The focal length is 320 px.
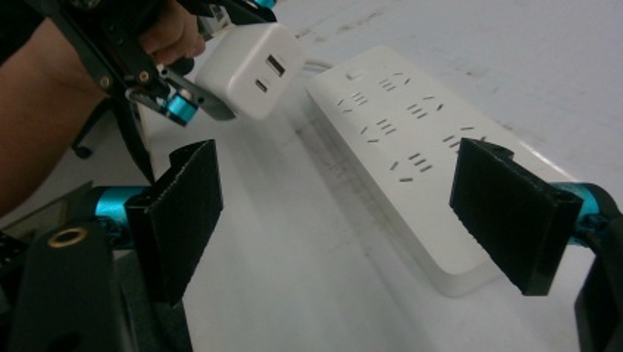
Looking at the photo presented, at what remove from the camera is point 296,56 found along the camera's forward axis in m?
0.17

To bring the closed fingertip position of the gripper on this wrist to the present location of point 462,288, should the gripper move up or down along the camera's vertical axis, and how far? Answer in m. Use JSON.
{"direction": "down", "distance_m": 0.051}

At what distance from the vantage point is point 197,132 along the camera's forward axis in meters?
0.35

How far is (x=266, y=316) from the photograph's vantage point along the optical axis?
7.65 inches

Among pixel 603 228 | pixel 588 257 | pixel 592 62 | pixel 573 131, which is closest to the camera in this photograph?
pixel 603 228

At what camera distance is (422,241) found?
6.52 inches

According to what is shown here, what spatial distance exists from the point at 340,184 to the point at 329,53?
201 millimetres

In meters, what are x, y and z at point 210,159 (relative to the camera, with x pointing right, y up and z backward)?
(-0.033, 0.005, -0.105)

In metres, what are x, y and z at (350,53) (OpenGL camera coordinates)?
(0.045, 0.139, -0.362)

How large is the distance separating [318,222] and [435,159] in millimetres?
89

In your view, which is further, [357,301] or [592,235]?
[357,301]

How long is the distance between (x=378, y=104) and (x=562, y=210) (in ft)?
0.61

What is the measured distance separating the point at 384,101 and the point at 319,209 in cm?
9.6

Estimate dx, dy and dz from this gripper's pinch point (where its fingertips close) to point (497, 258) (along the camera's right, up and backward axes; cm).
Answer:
(4.4, -1.7, 2.3)

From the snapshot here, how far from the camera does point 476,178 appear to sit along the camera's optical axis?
9.8 centimetres

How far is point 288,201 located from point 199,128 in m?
0.17

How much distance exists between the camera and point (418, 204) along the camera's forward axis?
179 millimetres

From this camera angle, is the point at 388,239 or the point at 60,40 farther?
the point at 60,40

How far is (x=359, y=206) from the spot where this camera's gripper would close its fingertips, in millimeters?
117

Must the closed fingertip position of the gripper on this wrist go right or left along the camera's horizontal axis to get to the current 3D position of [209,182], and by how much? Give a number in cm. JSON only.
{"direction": "left", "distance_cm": 4.1}

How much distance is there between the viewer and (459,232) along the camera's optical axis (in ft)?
0.53

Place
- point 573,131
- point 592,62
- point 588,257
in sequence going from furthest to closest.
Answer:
1. point 592,62
2. point 573,131
3. point 588,257

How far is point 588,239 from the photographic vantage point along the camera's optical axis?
0.07m

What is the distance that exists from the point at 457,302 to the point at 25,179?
38.9cm

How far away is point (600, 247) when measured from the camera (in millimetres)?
67

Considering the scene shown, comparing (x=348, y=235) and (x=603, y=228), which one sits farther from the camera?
(x=348, y=235)

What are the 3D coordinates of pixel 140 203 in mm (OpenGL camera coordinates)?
(-38, -6, -72)
